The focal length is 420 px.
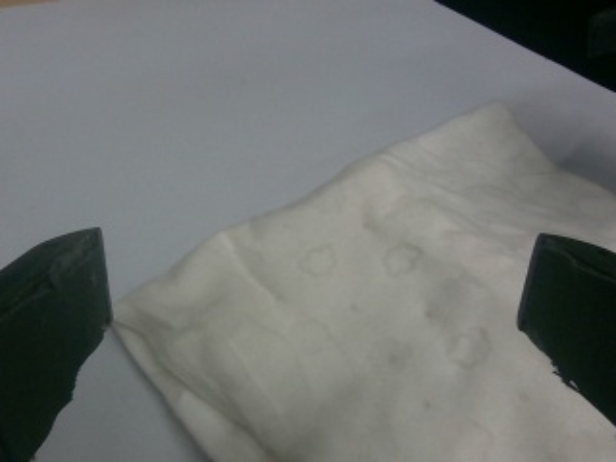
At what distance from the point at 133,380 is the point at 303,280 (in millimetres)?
73

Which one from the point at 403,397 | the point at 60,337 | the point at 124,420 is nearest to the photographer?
the point at 60,337

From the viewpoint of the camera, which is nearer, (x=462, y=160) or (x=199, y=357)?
(x=199, y=357)

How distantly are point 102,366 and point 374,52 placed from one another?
0.315 m

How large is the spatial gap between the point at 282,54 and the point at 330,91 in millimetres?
54

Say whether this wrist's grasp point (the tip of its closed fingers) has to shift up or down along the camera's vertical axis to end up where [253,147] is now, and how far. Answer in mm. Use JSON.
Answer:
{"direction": "up", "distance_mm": 54}

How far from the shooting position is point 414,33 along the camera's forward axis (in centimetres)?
39.9

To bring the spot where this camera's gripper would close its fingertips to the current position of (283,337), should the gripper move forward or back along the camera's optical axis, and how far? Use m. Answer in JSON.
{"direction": "forward", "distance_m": 0.042}

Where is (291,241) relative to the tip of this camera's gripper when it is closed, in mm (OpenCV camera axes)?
(-9, -2, 70)

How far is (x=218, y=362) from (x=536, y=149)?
255 mm

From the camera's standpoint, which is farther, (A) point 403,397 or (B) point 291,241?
(B) point 291,241

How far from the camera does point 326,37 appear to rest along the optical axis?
1.153 feet

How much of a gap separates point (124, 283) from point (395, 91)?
242mm

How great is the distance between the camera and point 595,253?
0.080 m

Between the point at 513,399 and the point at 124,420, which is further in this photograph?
the point at 513,399

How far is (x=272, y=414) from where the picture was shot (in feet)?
0.457

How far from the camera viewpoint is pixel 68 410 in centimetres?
12.6

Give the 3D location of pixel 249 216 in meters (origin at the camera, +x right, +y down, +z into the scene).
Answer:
(-0.028, -0.007, 0.198)

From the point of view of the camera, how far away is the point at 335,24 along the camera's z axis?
1.227 feet

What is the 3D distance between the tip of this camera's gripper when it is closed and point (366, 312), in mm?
64

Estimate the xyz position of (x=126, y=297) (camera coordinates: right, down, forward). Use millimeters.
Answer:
(-68, 25, 151)

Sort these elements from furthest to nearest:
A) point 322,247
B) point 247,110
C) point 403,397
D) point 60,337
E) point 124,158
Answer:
1. point 247,110
2. point 124,158
3. point 322,247
4. point 403,397
5. point 60,337

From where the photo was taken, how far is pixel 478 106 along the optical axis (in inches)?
12.95

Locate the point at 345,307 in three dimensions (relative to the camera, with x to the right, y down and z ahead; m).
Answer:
(0.014, 0.030, 0.167)

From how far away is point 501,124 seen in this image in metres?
0.292

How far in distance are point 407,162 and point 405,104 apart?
8.8cm

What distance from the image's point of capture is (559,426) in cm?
15.2
